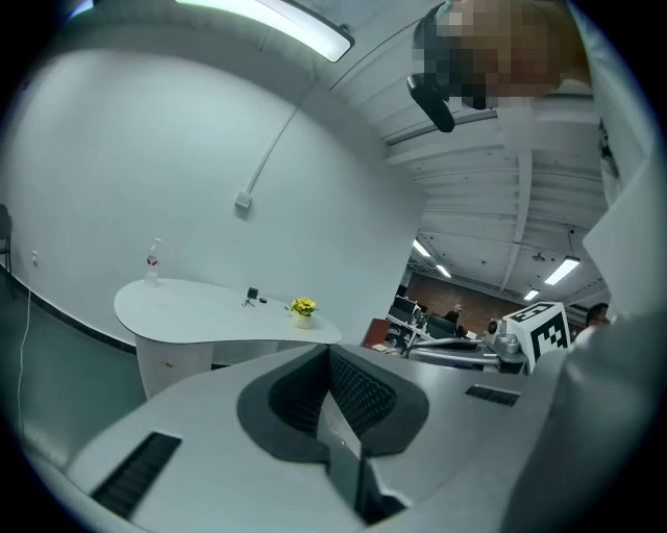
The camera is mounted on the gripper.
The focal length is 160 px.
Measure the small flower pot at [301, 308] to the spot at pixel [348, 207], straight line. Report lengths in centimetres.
90.6 cm
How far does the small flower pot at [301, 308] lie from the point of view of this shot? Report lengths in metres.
0.819 m
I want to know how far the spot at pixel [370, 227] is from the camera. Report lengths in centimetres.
145.0 cm
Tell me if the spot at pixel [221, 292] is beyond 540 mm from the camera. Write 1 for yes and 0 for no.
1
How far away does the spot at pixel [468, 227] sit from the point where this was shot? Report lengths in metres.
2.061 m
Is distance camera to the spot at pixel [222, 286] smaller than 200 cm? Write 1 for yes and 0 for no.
1
